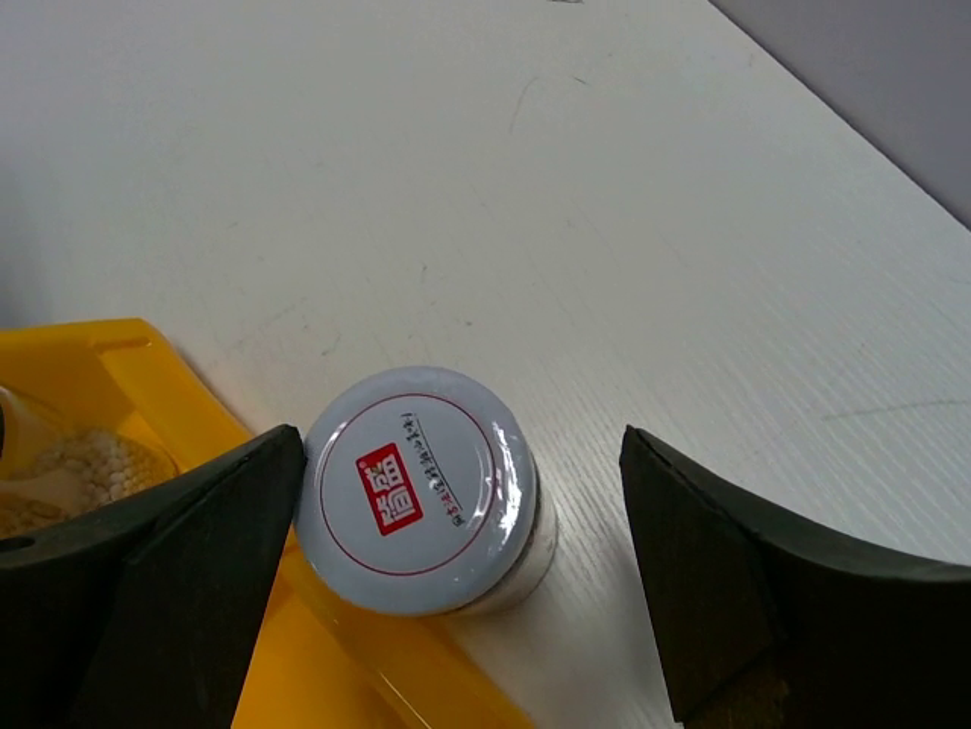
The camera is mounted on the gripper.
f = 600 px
How wide is the white-lidded jar located at [427, 517] where the fingers would close on it? (Unit: meters) Format: JSON
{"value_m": 0.059}

please estimate depth for the white-lidded jar located at [427, 517]
(Unit: meters) Format: JSON
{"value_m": 0.141}

